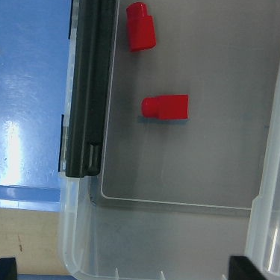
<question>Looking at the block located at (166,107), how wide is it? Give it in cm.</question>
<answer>3.1 cm</answer>
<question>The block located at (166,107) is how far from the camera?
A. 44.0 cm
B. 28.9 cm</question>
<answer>A.</answer>
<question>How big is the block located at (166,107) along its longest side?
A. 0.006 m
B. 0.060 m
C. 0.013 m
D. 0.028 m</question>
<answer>B.</answer>
